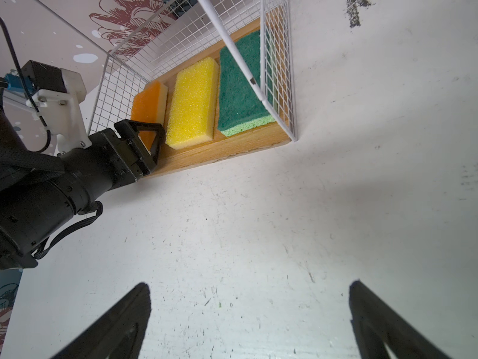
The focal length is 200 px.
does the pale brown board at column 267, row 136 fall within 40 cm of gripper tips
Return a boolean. true
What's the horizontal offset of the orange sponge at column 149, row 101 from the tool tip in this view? left: 16 cm
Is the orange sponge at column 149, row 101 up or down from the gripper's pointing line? up
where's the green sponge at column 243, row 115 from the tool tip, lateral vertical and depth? left: 0 cm, then up: 4 cm, then forward: 16 cm
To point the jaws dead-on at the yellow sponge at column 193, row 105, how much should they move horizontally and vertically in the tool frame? left: 7 cm, then up: 5 cm
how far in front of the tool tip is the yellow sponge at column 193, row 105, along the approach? 22 cm
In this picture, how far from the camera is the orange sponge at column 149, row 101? 33 cm
